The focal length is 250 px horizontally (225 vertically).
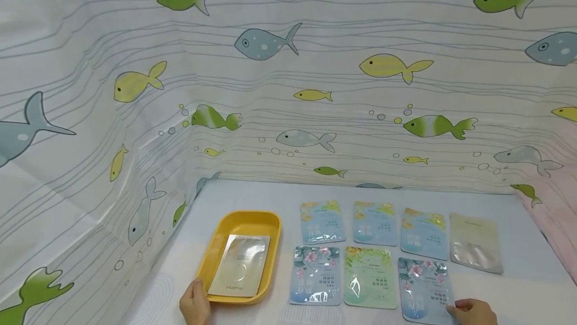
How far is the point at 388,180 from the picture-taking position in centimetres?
74.8

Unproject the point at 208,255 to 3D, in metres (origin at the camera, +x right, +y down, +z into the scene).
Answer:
(-0.187, 0.245, 0.616)

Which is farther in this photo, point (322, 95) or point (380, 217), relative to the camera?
point (380, 217)

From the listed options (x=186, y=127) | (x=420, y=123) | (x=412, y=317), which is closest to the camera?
(x=412, y=317)

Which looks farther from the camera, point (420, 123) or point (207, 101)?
point (207, 101)

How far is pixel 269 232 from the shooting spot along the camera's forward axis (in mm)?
684

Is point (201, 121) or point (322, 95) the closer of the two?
point (322, 95)

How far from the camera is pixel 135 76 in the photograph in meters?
0.53

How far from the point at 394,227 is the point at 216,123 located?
0.57 metres

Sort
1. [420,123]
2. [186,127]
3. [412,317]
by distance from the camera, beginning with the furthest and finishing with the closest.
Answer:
[186,127], [420,123], [412,317]

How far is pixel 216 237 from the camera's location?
63.8 cm

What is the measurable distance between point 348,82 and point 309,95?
99mm

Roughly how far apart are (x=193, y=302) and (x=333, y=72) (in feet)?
1.97

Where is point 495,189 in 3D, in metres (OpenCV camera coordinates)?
(0.636, 0.093, 0.714)

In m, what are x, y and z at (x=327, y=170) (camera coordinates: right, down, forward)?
(0.123, 0.029, 0.781)

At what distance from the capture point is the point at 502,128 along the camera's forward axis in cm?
57.0

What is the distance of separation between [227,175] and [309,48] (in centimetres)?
52.6

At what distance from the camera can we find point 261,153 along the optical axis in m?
0.78

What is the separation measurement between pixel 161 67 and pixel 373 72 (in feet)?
1.48

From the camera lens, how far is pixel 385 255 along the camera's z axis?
60.9 cm

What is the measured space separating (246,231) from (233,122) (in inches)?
12.54

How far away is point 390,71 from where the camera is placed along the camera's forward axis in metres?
0.54

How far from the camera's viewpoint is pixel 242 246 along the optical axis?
66.3 centimetres
